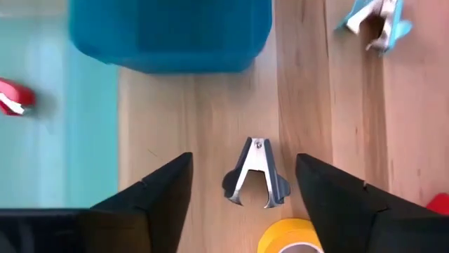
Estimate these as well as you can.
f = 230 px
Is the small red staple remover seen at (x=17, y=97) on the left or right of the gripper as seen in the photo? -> Left, as far as I can tell.
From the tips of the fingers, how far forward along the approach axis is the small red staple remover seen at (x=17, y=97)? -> About 10.0 centimeters.
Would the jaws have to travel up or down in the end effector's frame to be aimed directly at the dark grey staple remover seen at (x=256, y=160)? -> It's down in the gripper's frame.
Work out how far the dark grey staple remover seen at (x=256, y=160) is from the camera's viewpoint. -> Close to 18.0 centimeters.
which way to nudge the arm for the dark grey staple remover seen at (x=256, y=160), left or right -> Should be right.
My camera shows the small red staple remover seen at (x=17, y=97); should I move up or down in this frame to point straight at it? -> The gripper should go up.
